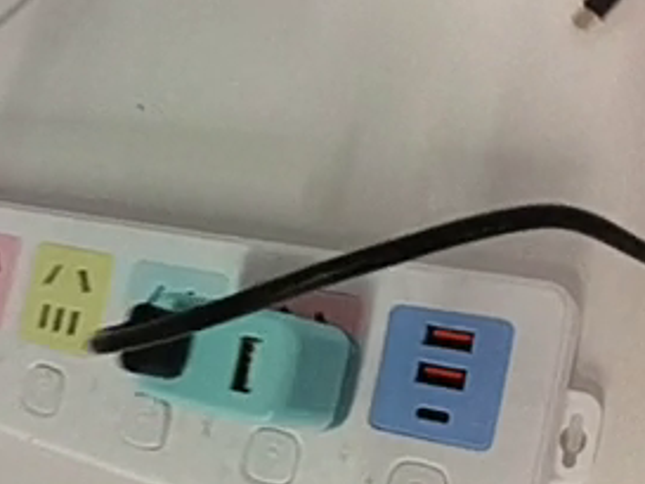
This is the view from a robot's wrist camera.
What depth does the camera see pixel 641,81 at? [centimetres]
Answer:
23.5
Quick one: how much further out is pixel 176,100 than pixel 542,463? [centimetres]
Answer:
10.1
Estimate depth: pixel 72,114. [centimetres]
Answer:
31.2
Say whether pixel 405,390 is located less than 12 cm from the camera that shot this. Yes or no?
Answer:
no
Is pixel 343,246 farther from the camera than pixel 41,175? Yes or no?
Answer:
no
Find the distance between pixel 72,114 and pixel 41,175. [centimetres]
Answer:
2.8
